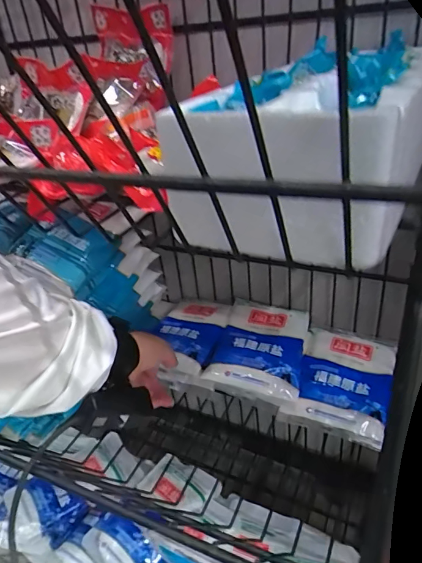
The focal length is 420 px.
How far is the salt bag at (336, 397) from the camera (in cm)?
52.5
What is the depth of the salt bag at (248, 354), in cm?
57.8
